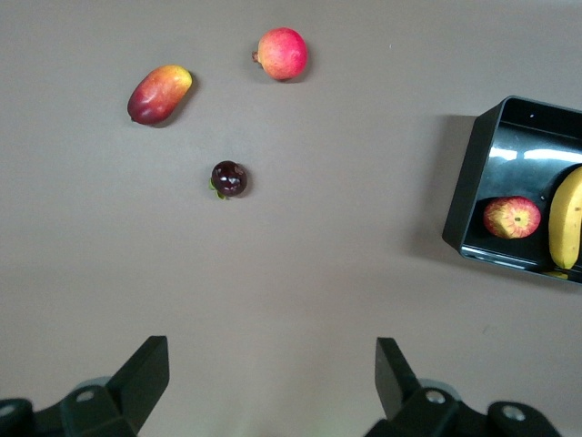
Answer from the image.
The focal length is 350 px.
What is the direct line distance between point (445, 340) and point (538, 122)? (Unit: centimeters) Answer in JSON.
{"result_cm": 40.3}
What is the distance between the camera and point (110, 15)? (Unit: centimeters) Answer in JSON.
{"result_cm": 60.7}
Tell me the distance from the viewpoint to point (538, 122). (Unit: centimeters) Answer in JSON.
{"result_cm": 56.4}
Point (317, 206) is how far from the camera? (Unit: centimeters) Answer in JSON.
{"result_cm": 62.6}
How far from point (317, 206) is point (110, 15)? (Unit: centimeters) Answer in JSON.
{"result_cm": 48.9}
